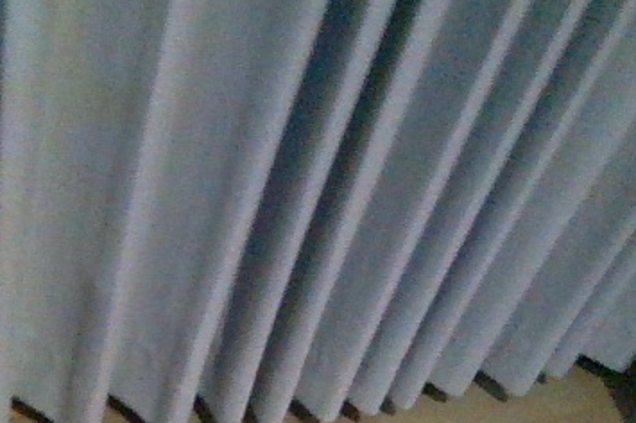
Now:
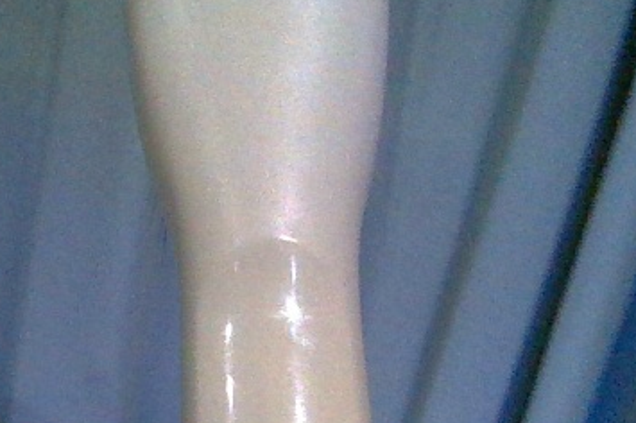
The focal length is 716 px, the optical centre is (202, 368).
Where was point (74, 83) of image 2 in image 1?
out of view
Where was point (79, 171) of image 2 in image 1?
out of view
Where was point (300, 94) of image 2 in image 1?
out of view
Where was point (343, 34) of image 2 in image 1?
out of view
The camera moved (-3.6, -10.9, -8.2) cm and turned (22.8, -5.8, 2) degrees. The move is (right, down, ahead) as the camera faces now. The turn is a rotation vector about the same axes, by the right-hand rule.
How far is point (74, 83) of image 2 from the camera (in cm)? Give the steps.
Match in image 1: out of view, so can't triangulate
Estimated depth ≈ 62.1 cm
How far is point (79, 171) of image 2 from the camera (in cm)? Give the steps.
Match in image 1: out of view, so can't triangulate
Estimated depth ≈ 64.2 cm
